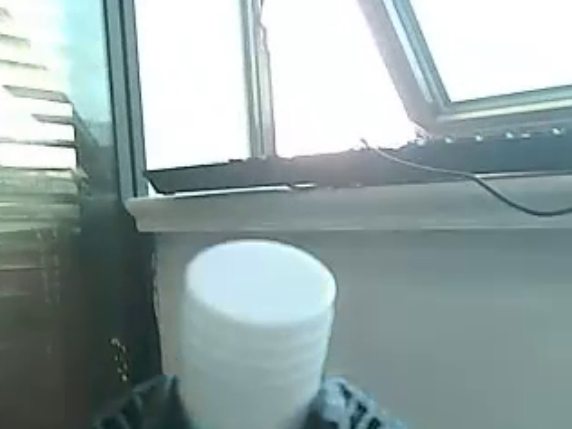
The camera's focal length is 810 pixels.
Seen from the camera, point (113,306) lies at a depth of 79cm.
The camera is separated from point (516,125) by 89cm.
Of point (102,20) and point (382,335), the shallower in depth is point (382,335).
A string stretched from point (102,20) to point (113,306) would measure 28cm.
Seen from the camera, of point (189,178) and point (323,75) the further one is point (323,75).
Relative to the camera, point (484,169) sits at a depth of 47cm.
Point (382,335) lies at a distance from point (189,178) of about 21cm.
